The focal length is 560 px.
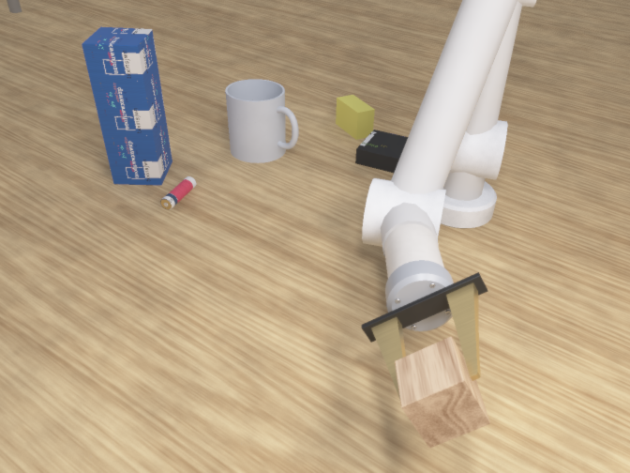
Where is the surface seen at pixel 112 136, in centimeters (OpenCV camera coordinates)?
(-28.0, -13.8, 79.3)

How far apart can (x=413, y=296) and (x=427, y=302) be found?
13 mm

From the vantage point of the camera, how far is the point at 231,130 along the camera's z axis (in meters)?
0.891

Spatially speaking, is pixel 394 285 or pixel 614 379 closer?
pixel 394 285

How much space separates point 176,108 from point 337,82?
344mm

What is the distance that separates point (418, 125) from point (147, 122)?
0.377 metres

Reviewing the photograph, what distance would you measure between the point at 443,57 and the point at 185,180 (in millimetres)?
402

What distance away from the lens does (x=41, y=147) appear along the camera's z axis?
0.925m

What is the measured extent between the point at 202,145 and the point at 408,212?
0.467 m

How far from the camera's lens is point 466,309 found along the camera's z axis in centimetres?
45.2

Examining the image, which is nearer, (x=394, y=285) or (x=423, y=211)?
(x=394, y=285)

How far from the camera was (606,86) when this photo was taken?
1.219 meters

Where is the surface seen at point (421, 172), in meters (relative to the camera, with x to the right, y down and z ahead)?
(0.120, -0.072, 0.621)

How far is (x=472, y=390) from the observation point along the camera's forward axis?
375mm

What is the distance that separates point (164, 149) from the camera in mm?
849

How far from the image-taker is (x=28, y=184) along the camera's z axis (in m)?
0.835

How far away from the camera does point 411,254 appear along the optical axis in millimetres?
522

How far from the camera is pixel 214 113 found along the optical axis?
3.442 ft

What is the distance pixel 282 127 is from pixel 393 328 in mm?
496

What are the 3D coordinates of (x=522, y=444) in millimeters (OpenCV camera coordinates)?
(188, 188, 493)
